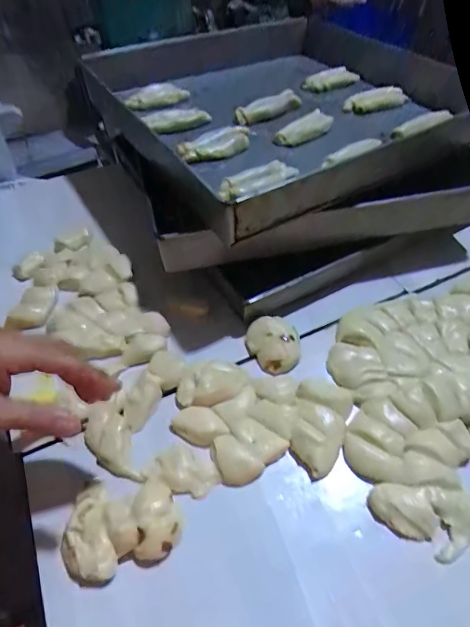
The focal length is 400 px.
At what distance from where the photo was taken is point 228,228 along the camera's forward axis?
1.309 ft

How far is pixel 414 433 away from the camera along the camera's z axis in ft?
1.25

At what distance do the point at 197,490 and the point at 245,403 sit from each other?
0.09 metres

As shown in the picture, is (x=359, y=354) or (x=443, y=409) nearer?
(x=443, y=409)

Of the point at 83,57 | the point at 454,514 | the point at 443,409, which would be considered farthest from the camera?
the point at 83,57

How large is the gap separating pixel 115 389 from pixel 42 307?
0.25 metres

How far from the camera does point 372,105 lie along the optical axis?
63.3 cm

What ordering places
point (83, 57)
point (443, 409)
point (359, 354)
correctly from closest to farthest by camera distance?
point (443, 409), point (359, 354), point (83, 57)

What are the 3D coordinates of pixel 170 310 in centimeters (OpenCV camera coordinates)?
(-8.1, -0.3, 49.8)

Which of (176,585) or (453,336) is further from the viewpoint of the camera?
(453,336)

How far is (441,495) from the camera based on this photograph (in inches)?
13.84

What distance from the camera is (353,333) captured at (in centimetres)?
46.5

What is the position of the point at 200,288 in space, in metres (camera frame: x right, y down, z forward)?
(-0.043, -0.032, 0.501)

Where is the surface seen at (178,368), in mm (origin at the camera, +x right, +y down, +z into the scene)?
(-62, 60, 435)

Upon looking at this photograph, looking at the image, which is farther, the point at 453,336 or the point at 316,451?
the point at 453,336

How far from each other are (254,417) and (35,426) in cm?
20.3

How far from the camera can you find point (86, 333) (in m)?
0.47

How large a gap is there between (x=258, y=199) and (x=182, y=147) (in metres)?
0.21

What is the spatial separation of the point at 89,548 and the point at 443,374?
37.5 centimetres

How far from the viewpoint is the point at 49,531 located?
0.35 meters

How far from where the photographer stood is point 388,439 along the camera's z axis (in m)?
0.38

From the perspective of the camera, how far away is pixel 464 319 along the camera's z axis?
47.7 cm

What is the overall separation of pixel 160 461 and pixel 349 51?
973 mm
